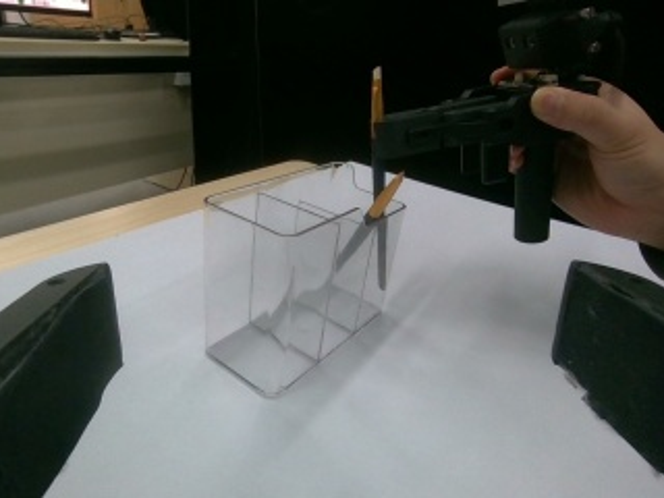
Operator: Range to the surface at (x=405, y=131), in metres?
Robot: Around 0.280 m.
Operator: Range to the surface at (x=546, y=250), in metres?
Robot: Around 0.484 m.
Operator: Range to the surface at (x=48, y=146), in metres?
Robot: Around 1.405 m.
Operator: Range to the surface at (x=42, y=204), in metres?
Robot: Around 1.454 m.
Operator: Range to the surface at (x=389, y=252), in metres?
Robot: Around 0.307 m.
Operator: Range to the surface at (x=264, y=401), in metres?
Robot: Around 0.248 m.
